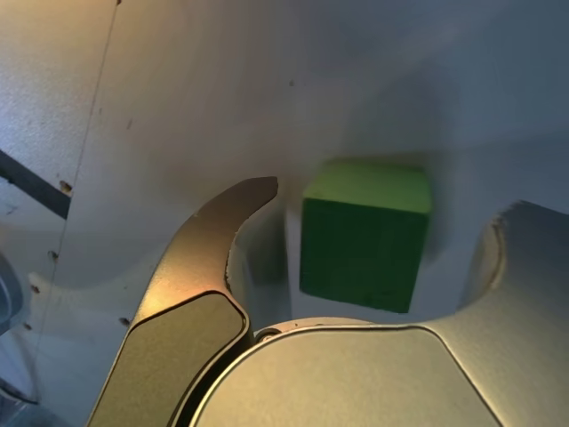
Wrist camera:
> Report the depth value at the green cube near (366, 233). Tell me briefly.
Depth: 10.3 cm.
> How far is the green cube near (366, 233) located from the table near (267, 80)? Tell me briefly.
Straight line: 7.4 cm.
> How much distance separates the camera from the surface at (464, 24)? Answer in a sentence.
The depth is 10.9 cm.
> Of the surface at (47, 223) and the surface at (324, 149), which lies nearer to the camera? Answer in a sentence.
The closer one is the surface at (324, 149).
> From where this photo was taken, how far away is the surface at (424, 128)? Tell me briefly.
Roughly 12.6 cm.
